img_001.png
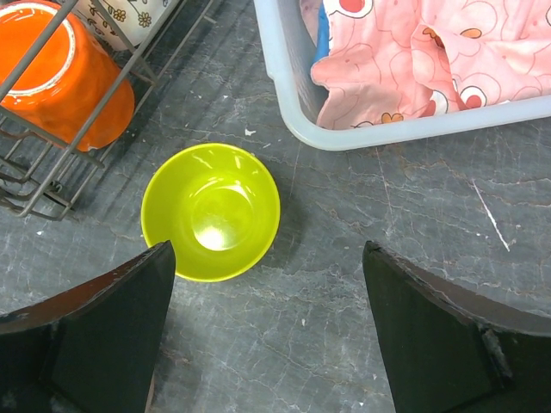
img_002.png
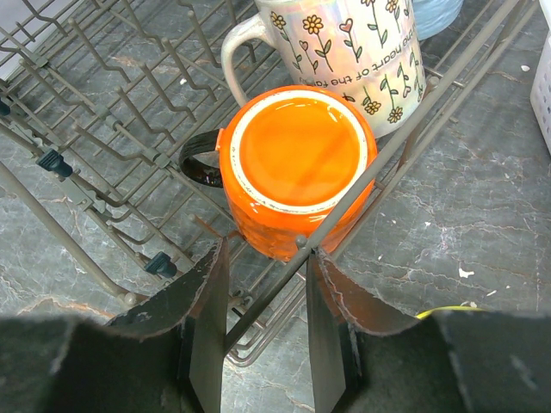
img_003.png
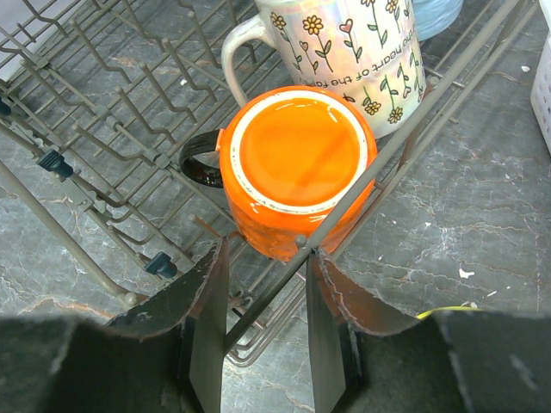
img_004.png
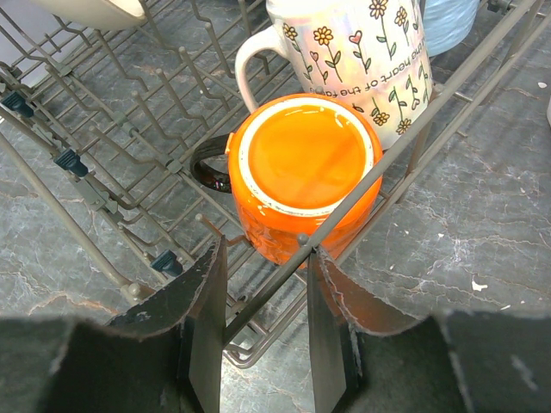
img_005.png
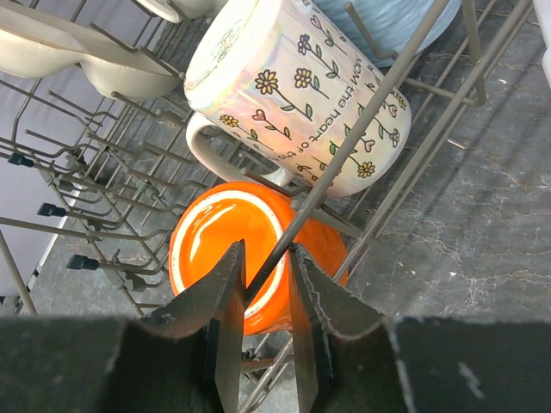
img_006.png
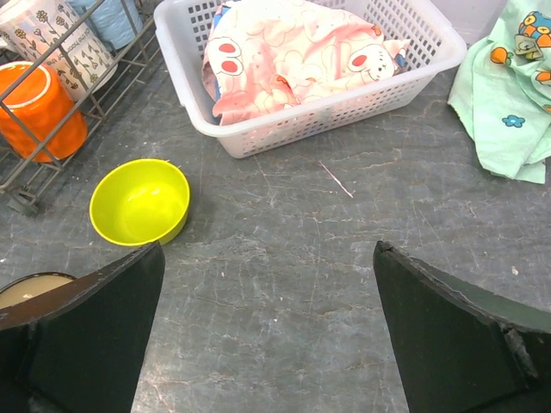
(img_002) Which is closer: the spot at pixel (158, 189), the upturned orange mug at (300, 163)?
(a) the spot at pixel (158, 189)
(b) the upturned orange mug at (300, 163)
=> b
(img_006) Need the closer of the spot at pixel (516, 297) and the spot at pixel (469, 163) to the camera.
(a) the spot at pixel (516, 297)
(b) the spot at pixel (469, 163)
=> a
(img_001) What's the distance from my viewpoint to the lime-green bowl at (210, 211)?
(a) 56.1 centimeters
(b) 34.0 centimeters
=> b
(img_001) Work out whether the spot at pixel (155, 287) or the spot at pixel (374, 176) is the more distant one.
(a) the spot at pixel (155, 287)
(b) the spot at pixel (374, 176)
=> b
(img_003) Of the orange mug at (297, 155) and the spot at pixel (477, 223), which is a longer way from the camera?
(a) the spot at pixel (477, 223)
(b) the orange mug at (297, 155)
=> a
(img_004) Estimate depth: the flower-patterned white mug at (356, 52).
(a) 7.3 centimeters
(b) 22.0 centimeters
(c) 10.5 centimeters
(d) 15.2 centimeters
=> b
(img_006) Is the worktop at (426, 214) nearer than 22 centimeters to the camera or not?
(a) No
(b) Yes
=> a
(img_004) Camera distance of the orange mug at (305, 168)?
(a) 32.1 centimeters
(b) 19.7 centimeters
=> b
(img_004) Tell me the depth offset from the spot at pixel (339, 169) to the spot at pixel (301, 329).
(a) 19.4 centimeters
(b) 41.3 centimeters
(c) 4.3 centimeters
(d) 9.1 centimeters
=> d
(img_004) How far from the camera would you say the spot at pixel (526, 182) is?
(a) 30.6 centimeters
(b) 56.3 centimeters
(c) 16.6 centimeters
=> a
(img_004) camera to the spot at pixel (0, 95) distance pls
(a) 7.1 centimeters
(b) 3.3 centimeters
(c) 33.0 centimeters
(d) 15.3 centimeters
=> c
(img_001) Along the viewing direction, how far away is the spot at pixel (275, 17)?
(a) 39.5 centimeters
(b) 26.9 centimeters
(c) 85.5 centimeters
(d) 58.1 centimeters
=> b
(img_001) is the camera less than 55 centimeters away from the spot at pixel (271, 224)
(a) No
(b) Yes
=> b
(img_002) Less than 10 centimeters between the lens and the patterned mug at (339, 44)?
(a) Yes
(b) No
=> b
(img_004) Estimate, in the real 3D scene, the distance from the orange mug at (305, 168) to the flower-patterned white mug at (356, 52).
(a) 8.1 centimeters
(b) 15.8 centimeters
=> a
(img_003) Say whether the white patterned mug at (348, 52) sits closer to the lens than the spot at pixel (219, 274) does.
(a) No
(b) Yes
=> a
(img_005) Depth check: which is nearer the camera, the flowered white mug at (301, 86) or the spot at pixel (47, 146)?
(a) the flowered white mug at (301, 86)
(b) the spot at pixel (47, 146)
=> a
